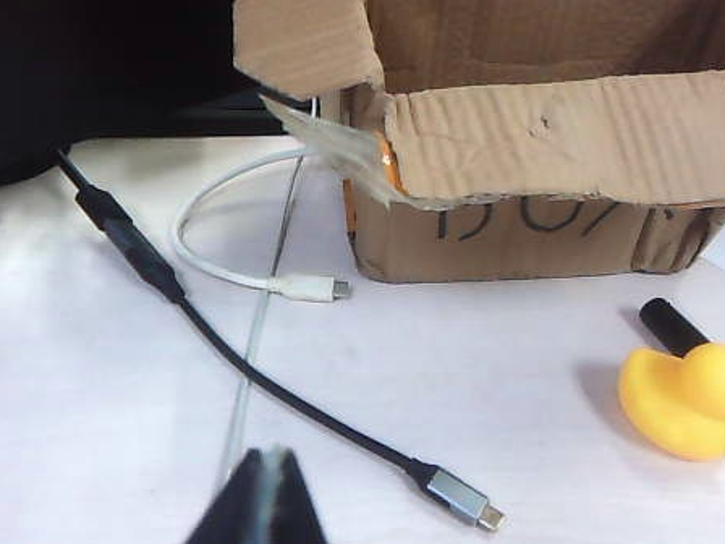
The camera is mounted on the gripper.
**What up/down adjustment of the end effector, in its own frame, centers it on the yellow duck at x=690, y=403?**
The gripper should go 13 centimeters down.

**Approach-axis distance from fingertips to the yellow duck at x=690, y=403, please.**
14 centimeters or so.

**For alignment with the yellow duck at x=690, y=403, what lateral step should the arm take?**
Maybe 14 centimeters to the right.

